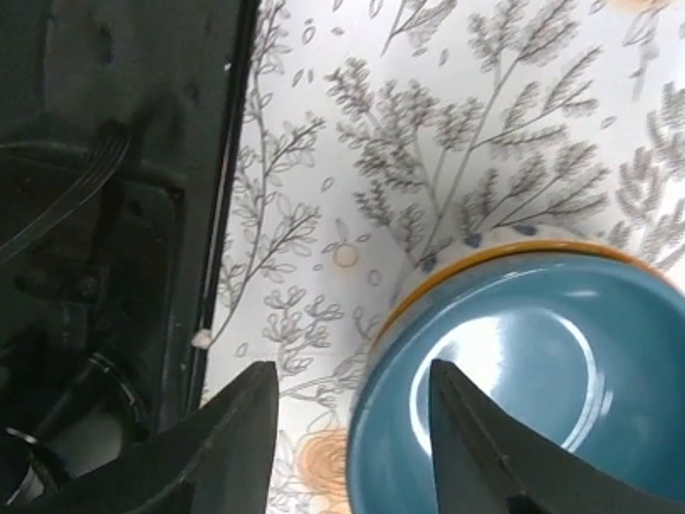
Which one is farther, camera-wise: pixel (14, 338) or the blue bowl at (543, 400)? Answer: Pixel (14, 338).
Which one is farther, camera-wise: pixel (343, 266) or pixel (653, 325)? Answer: Pixel (343, 266).
Which one is farther, camera-wise: pixel (533, 2) or pixel (346, 288)? Answer: Pixel (346, 288).
Depth estimate for pixel (215, 333), please. In inches, please. Answer: 10.3 inches.
